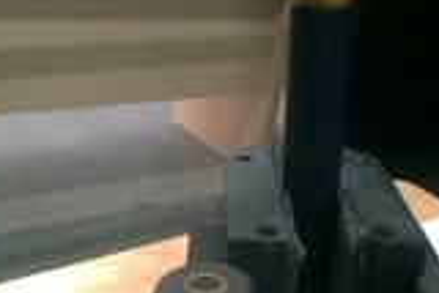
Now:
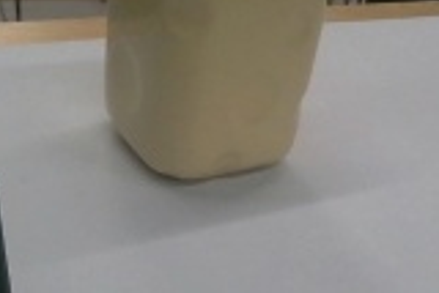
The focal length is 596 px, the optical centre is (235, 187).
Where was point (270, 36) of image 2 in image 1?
out of view
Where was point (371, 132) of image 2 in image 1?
out of view
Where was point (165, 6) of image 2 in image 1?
out of view
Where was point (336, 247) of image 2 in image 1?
out of view
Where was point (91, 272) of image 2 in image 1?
out of view
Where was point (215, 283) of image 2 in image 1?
out of view
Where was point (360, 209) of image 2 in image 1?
out of view
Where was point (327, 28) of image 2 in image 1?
hidden
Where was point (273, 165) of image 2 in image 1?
out of view
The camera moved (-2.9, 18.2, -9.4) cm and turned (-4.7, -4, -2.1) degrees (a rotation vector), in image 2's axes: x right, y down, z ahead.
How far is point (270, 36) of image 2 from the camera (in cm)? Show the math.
In image 1: out of view, so can't triangulate
Depth ≈ 25.5 cm
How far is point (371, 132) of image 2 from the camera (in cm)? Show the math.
In image 1: out of view, so can't triangulate
Depth ≈ 36.9 cm
